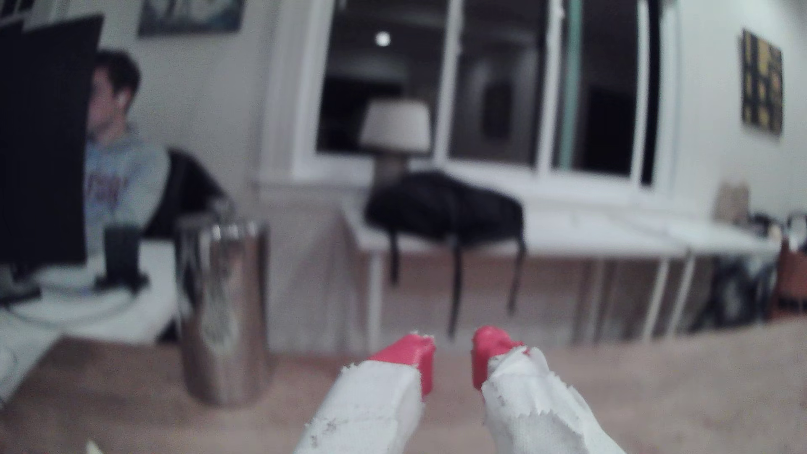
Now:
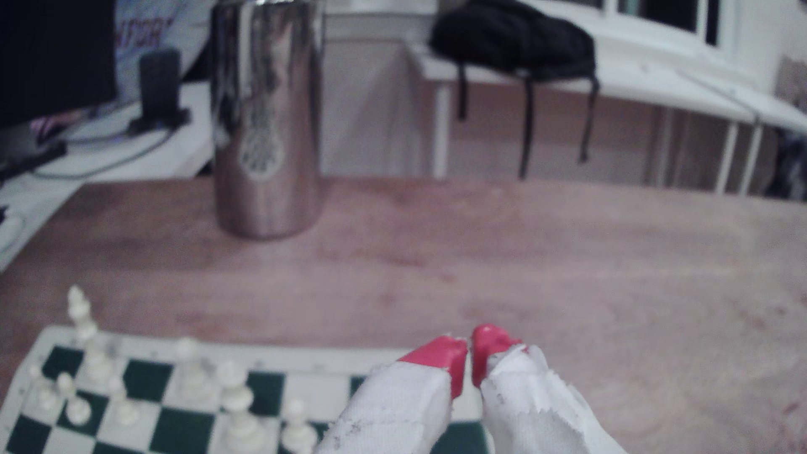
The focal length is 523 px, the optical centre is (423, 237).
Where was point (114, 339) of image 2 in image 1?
out of view
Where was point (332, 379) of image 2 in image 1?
out of view
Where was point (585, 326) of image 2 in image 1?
out of view
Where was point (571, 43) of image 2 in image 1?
[500, 211]
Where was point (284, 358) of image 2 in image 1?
out of view
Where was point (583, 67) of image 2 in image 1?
[510, 231]
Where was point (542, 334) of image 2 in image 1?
out of view
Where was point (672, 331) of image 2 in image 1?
out of view
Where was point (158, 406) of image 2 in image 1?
out of view
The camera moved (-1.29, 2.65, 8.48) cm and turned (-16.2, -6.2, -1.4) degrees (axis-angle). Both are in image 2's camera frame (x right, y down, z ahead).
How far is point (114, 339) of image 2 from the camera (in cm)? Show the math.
In image 1: out of view, so can't triangulate
Estimated depth: about 27.5 cm
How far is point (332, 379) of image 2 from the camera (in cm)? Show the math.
In image 1: out of view, so can't triangulate
Estimated depth: about 27.0 cm
